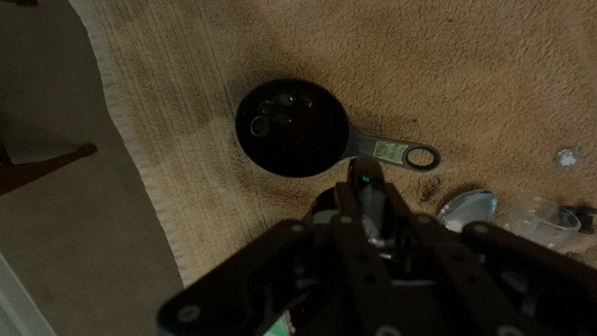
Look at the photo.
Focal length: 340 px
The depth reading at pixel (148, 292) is 128.1cm.
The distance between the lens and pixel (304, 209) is 32.9cm.
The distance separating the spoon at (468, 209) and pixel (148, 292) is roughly 128.1cm.
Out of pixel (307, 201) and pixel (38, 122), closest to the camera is pixel (307, 201).
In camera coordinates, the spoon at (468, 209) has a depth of 31.6cm.
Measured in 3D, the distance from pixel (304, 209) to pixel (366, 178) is 17.3cm.
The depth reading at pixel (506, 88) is 29.8cm.
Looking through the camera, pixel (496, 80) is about 29.6cm away.
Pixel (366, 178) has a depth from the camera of 16.2cm.
